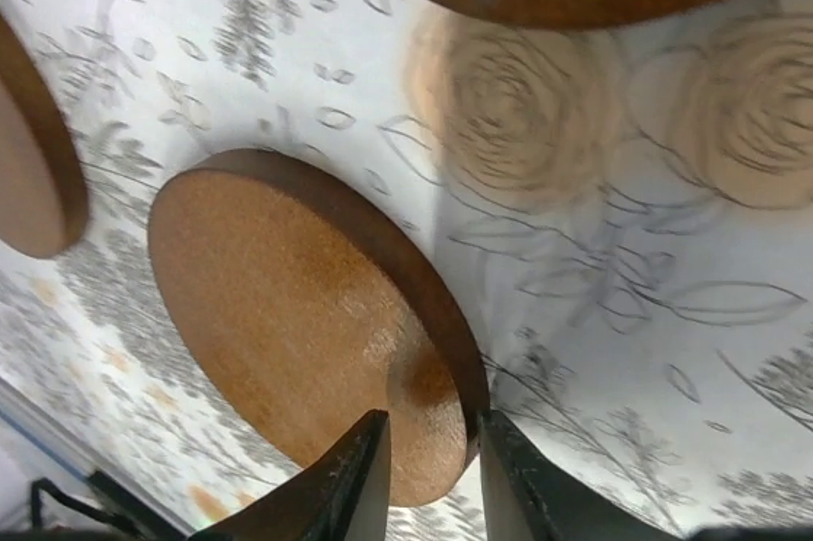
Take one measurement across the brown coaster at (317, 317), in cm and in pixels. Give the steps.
Real span ~ 9.8 cm
Edges: (189, 170), (456, 479)
Span in the image = sqrt((456 - 189)**2 + (479 - 170)**2) = 408 px
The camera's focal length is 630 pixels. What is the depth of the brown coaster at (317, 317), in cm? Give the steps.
Depth = focal length * real span / span in the image = 630 * 9.8 / 408 = 15.1 cm
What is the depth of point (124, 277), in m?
0.228
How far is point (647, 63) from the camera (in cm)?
8.8
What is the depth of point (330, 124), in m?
0.128
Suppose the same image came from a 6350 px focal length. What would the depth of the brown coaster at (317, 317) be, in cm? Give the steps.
Depth = focal length * real span / span in the image = 6350 * 9.8 / 408 = 152.5 cm
